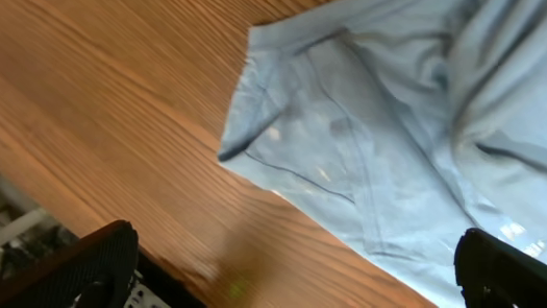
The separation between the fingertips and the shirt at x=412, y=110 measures seventeen centimetres.
